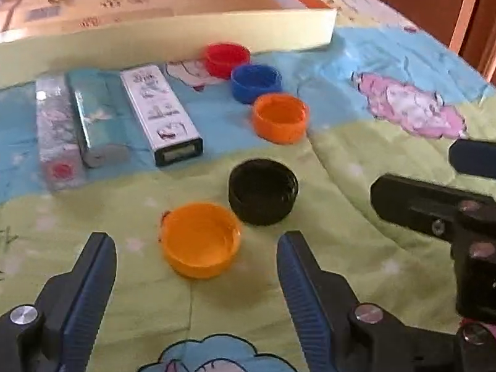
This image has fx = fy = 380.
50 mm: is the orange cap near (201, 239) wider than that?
nope

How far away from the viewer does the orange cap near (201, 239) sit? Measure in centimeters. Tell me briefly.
In camera coordinates, the orange cap near (201, 239) has a depth of 14.4 cm.

